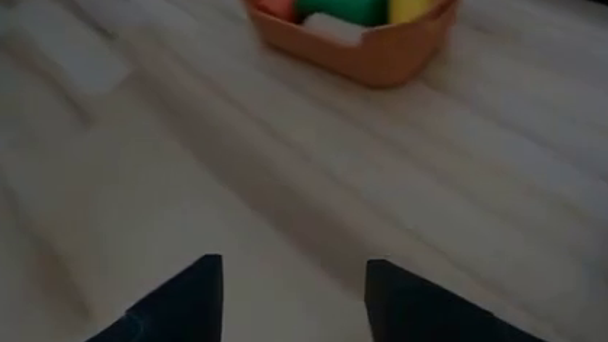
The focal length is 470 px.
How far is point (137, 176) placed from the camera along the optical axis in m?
0.32

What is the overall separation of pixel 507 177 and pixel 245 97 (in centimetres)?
18.1

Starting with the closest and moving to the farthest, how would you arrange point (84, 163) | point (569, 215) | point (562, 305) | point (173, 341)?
1. point (173, 341)
2. point (562, 305)
3. point (569, 215)
4. point (84, 163)

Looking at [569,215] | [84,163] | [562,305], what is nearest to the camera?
[562,305]

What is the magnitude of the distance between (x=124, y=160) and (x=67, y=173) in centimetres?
4.4

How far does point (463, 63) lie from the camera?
337 millimetres

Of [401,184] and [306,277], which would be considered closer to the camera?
[306,277]

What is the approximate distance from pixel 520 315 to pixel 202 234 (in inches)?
6.92

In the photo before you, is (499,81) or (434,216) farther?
(499,81)

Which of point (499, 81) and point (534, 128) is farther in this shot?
point (499, 81)

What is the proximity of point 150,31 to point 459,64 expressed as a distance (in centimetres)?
25.9

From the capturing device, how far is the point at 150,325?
6.8cm

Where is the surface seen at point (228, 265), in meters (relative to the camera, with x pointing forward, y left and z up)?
(0.268, 0.044, -0.055)

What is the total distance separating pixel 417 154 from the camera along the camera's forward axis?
297mm

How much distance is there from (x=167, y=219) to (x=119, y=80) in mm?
152

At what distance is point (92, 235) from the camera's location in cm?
29.3

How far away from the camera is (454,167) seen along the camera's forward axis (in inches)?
11.33

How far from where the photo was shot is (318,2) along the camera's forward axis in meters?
0.35

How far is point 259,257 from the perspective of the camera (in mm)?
269

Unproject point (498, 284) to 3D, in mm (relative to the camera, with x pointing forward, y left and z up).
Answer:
(244, -97, -57)

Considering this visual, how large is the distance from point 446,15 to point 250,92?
0.14 meters

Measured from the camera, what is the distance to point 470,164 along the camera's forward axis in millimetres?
288

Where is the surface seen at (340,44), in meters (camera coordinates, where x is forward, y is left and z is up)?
(0.310, -0.022, 0.081)
